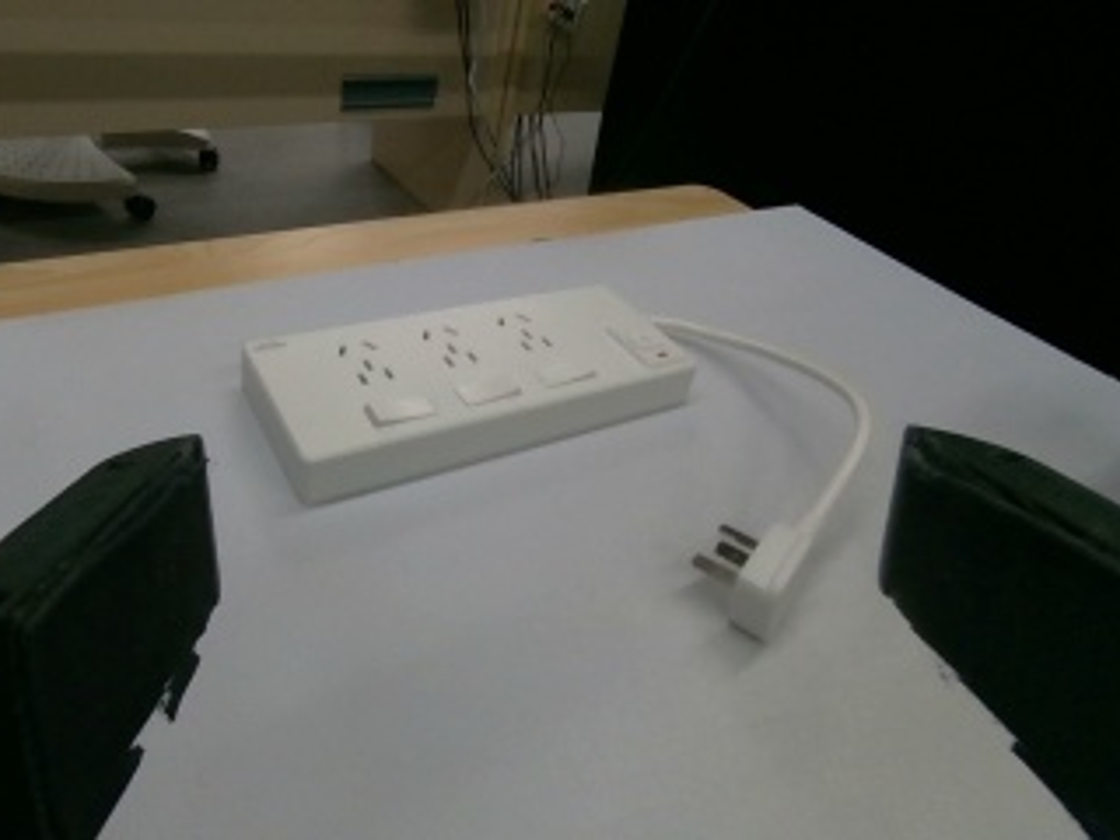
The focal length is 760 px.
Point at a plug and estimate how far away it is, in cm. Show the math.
Position in the image: (754, 565)
Opposite edges: (699, 556), (785, 586)
Span in pixels = √((785 − 699)² + (586 − 556)²) = 91 px
Actual span ≈ 3.5 cm
Depth = focal length × actual span ÷ span in pixels = 760 × 3.5 ÷ 91 = 29.2 cm
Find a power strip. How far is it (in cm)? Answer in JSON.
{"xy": [400, 397], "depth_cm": 33.5}
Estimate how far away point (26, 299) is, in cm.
42.9
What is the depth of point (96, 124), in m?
1.318
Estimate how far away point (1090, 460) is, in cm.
42.0
